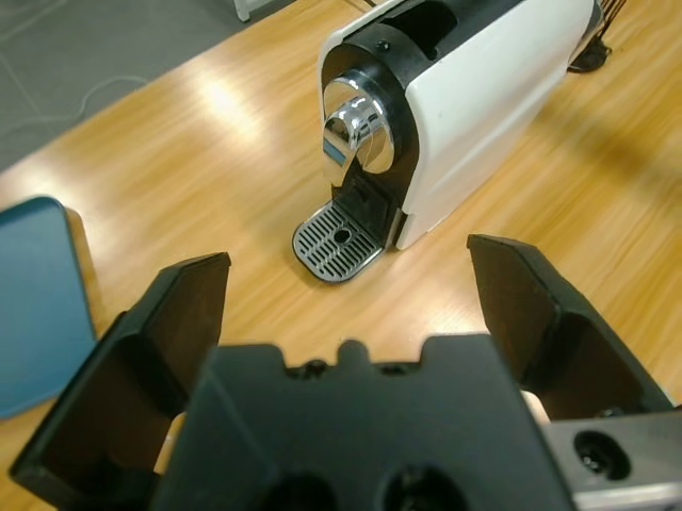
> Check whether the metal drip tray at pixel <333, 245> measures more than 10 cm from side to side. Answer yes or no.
no
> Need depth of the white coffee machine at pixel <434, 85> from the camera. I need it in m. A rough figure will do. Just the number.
0.17
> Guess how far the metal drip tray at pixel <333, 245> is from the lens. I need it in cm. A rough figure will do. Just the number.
34
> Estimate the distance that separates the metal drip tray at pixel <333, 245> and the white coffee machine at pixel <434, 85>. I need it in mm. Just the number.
197
